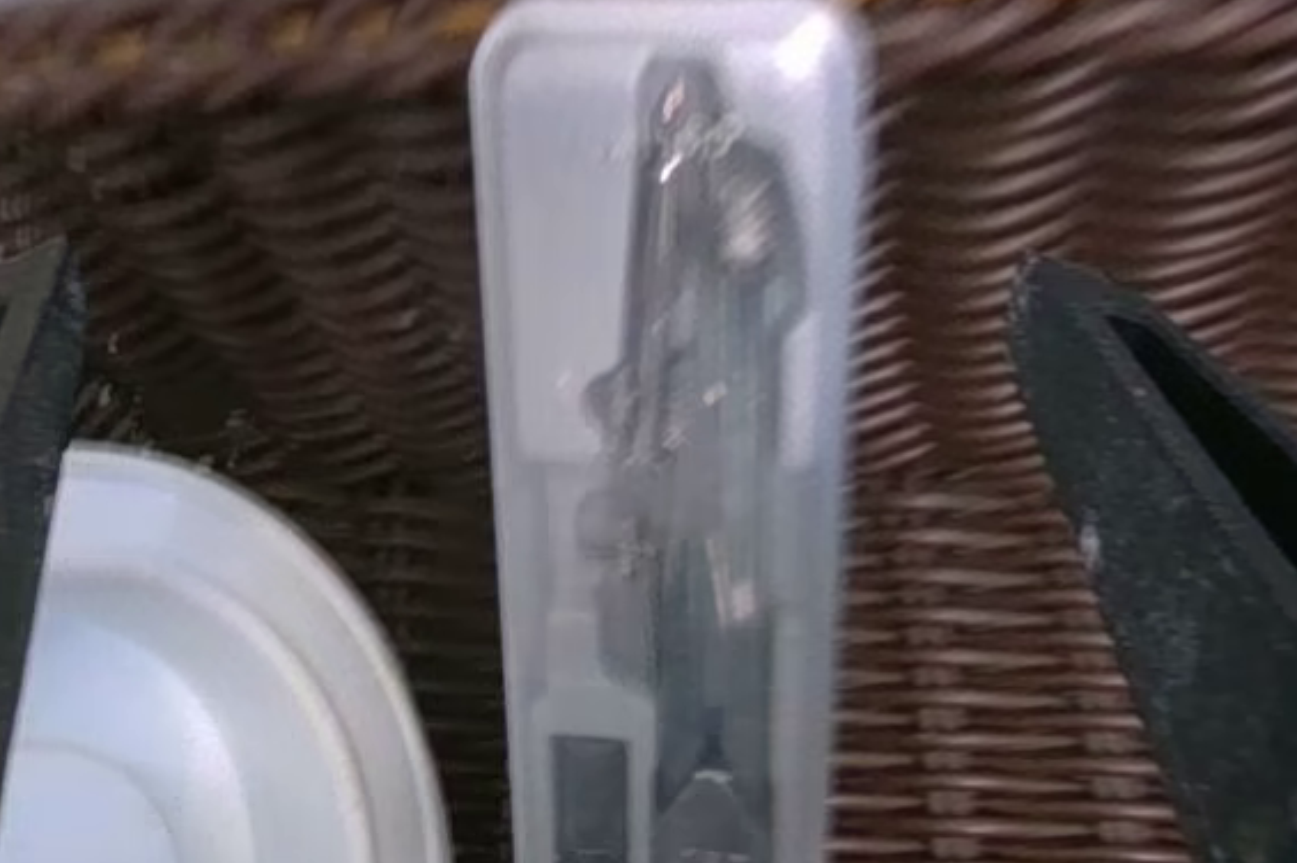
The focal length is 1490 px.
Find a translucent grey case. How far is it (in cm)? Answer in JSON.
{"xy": [671, 524], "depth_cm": 14.7}
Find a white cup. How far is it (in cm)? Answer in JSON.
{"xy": [258, 797], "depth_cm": 18.7}
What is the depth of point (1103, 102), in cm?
15.2
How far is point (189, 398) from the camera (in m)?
0.230
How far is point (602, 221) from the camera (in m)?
0.139
